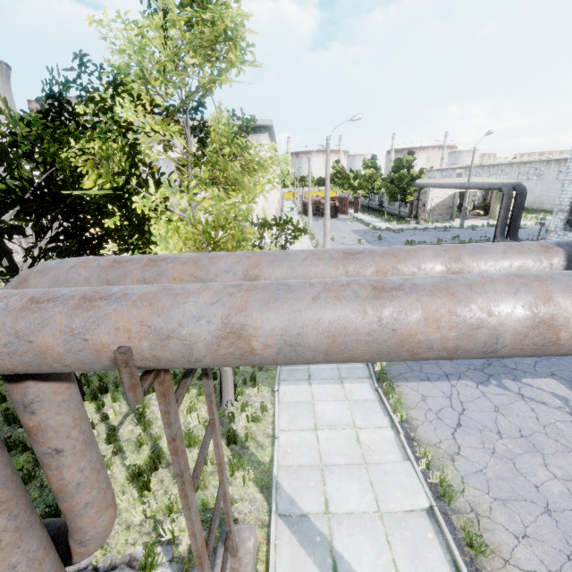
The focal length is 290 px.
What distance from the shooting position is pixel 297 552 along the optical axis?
195 inches

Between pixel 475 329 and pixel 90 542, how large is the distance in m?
5.50

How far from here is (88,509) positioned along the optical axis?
376 cm

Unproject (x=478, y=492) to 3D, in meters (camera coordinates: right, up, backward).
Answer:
(3.90, -4.18, -5.80)

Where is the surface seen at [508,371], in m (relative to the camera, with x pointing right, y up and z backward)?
(7.26, -2.78, -9.31)

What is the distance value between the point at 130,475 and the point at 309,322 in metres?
7.13

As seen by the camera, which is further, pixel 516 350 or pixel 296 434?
pixel 296 434

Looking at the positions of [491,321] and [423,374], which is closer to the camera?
[491,321]

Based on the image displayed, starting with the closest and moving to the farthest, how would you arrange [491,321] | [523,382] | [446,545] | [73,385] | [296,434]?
[491,321]
[73,385]
[446,545]
[296,434]
[523,382]

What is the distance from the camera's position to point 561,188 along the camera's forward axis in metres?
21.9

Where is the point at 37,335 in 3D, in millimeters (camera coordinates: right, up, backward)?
(-1513, -301, -1738)

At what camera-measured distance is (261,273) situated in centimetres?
263

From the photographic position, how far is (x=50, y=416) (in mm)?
3225

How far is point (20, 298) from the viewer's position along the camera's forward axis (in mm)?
1854

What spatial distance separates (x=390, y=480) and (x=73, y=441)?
5856 mm

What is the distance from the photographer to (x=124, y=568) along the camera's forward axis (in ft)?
15.8

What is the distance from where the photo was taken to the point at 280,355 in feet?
5.87

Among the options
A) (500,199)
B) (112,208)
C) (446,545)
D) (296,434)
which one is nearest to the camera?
(446,545)

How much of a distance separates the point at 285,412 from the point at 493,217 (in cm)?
4507

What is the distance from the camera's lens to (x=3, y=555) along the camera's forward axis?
2604 mm

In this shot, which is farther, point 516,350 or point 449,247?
point 449,247

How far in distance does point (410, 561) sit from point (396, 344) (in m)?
5.40

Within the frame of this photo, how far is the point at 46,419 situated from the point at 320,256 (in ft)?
11.6
